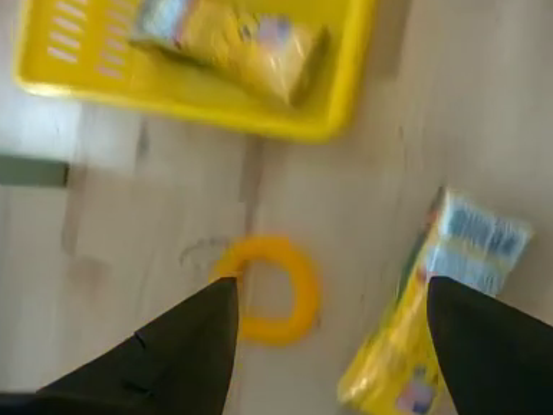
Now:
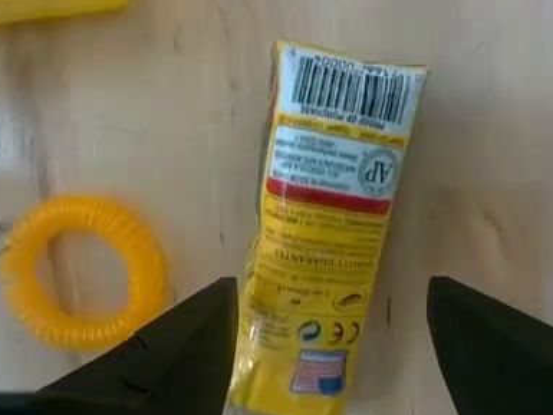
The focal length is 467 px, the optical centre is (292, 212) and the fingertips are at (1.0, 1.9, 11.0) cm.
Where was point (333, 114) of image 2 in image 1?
[471, 244]
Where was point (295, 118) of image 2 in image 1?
[447, 241]
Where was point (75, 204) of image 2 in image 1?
[270, 243]
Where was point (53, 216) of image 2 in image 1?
[256, 246]
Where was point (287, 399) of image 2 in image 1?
[390, 411]
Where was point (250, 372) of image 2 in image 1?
[369, 387]
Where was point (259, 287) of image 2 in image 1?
[396, 336]
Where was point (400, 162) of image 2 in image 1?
[503, 280]
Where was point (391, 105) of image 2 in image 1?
[507, 246]
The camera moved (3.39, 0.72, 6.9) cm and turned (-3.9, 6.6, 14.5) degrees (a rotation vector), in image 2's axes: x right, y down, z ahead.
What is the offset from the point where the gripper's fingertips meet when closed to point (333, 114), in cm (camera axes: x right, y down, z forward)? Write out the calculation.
In image 1: (471, 244)
Lens distortion: small
With the camera's turn undone = (471, 244) rotated by (3.9, -6.6, -14.5) degrees = (411, 174)
Shift in x = 411 - 333 = 78 px
Pixels from centre = 411 - 292 = 119 px
Depth = (focal length · move right - pixels from centre · move ahead) / shift = (467 · 3.39 - 119 · 6.9) / 78 = (1583.13 - 821.1) / 78 = 762.03 / 78 = 9.8 cm
Right of the camera = (x - centre x) · depth / focal length = (333 - 292) · 9.8 / 467 = 0.9 cm
Down from the camera = (y - centre y) · depth / focal length = (114 - 212) · 9.8 / 467 = -2.1 cm
Offset = (right, down, depth) - fingertips = (0.9, -2.1, 9.8) - (1.0, 1.9, 11.0) = (-0.1, -4.0, -1.2) cm
If I closed now, would that point be between the fingertips? no
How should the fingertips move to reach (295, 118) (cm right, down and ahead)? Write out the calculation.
In image 1: (447, 241)
Lens distortion: small
With the camera's turn undone = (447, 241) rotated by (3.9, -6.6, -14.5) degrees = (388, 177)
Shift in x = 388 - 295 = 93 px
Pixels from centre = 388 - 292 = 96 px
Depth = (focal length · move right - pixels from centre · move ahead) / shift = (467 · 3.39 - 96 · 6.9) / 93 = (1583.13 - 662.4) / 93 = 920.73 / 93 = 9.9 cm
Right of the camera = (x - centre x) · depth / focal length = (295 - 292) · 9.9 / 467 = 0.1 cm
Down from the camera = (y - centre y) · depth / focal length = (118 - 212) · 9.9 / 467 = -2.0 cm
Offset = (right, down, depth) - fingertips = (0.1, -2.0, 9.9) - (1.0, 1.9, 11.0) = (-0.9, -3.9, -1.1) cm
If I closed now, would that point be between the fingertips? no
